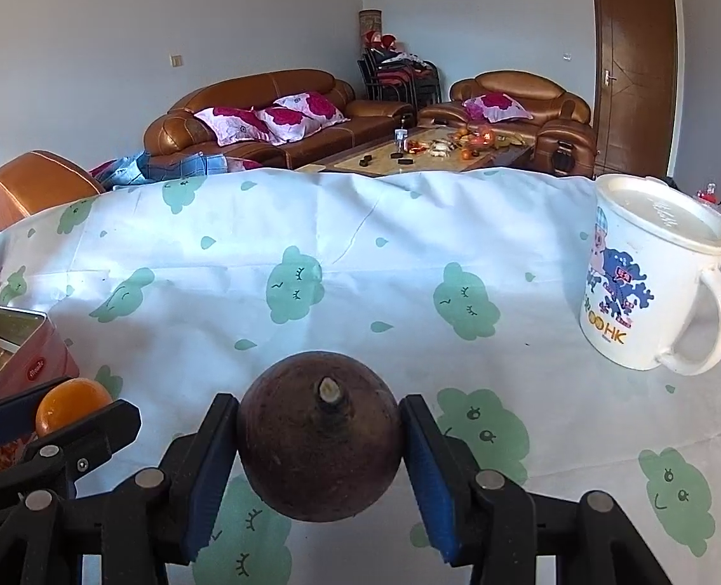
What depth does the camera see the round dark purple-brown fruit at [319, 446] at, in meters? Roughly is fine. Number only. 0.09
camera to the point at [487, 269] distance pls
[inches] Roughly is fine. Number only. 11
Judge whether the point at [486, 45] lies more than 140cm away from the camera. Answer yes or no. yes
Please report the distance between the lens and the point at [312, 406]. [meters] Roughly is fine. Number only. 0.09
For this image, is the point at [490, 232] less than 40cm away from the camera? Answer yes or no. yes
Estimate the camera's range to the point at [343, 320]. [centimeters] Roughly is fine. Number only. 25
